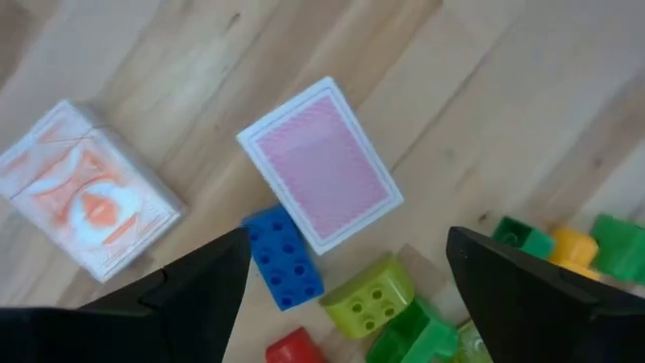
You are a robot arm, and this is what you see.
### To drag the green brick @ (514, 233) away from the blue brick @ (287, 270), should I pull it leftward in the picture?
no

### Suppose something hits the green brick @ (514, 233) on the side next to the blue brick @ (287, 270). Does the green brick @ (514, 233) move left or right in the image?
right

